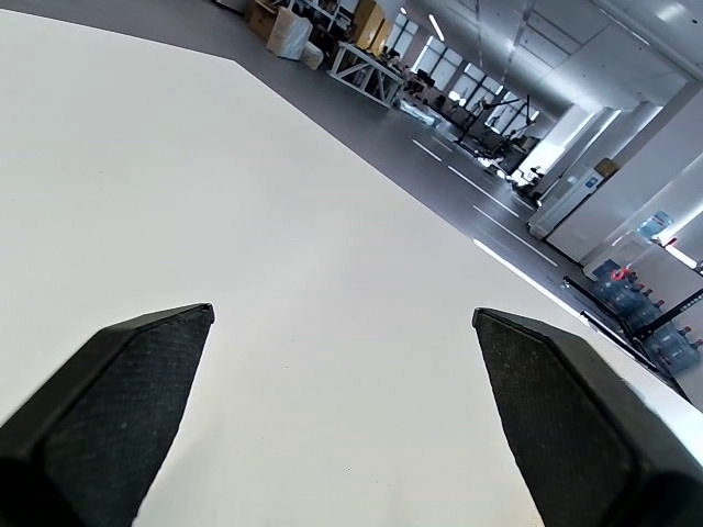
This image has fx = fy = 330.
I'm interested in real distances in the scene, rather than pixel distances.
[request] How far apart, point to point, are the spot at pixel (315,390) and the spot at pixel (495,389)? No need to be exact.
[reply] 4 inches.
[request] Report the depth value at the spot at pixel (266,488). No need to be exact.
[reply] 5 inches.
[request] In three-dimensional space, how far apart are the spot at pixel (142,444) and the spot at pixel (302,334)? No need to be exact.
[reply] 5 inches.
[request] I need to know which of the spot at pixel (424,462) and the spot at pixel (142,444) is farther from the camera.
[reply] The spot at pixel (424,462).
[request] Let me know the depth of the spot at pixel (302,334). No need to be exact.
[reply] 7 inches.
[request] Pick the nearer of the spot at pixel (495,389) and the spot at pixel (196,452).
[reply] The spot at pixel (495,389).
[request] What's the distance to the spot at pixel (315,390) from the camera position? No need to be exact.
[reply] 7 inches.
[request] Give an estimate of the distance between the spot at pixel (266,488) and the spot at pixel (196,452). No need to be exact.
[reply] 1 inch.
